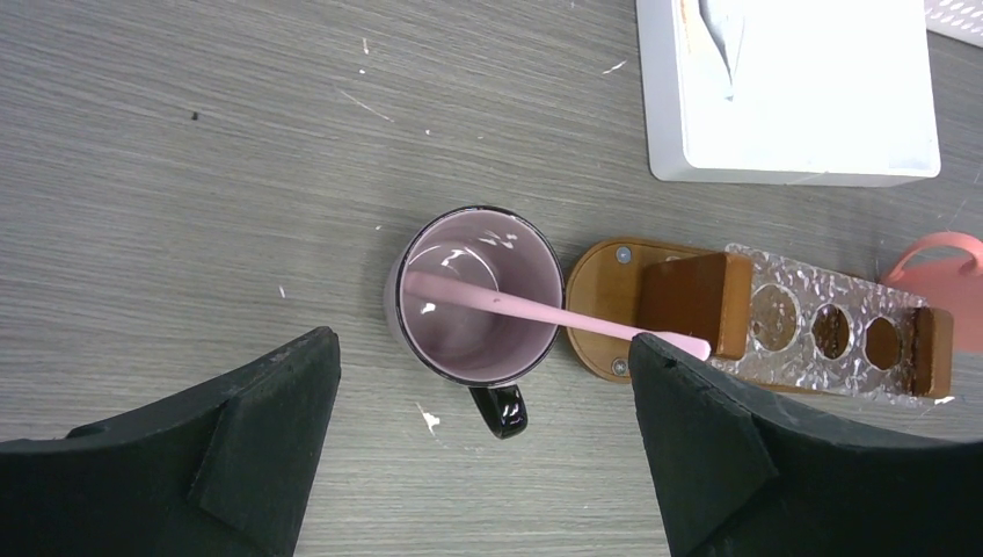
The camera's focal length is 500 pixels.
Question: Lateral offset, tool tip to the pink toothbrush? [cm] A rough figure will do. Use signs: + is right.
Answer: -3

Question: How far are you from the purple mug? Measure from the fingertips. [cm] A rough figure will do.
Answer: 15

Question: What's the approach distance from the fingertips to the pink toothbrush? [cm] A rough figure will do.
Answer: 9

